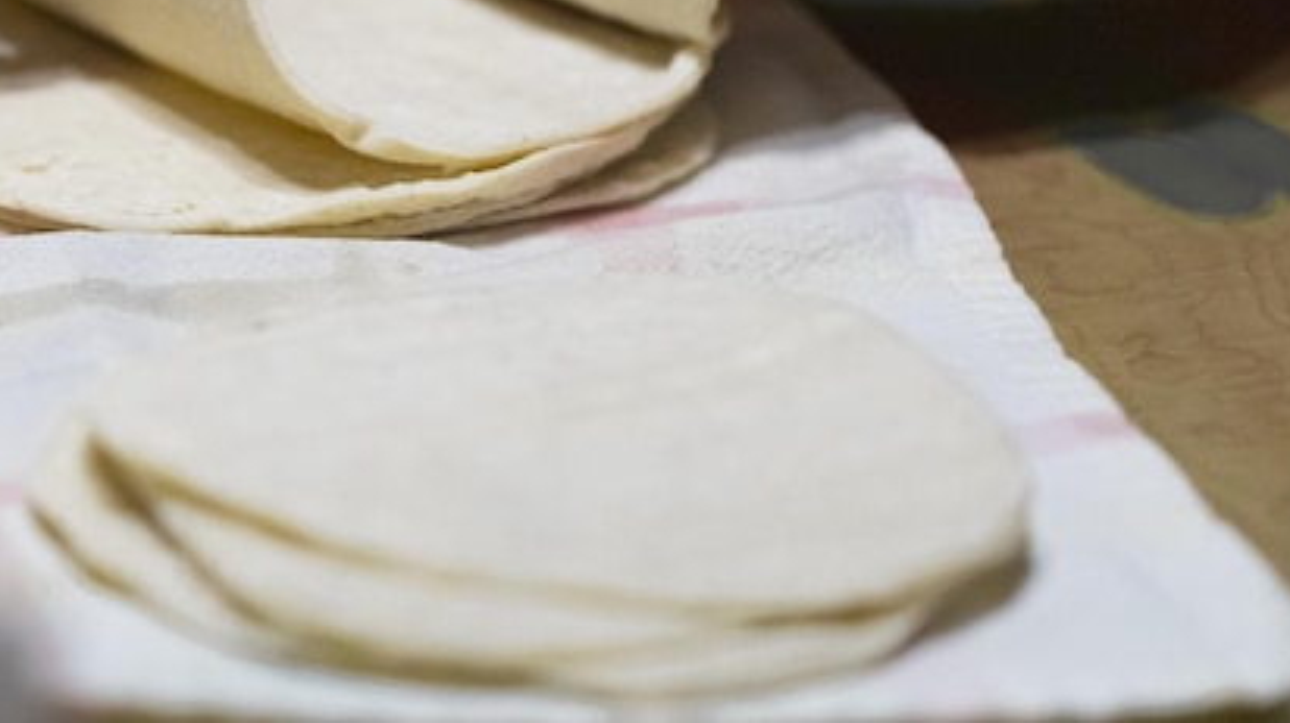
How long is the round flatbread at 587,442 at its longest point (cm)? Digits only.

15

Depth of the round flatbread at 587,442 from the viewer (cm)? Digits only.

64

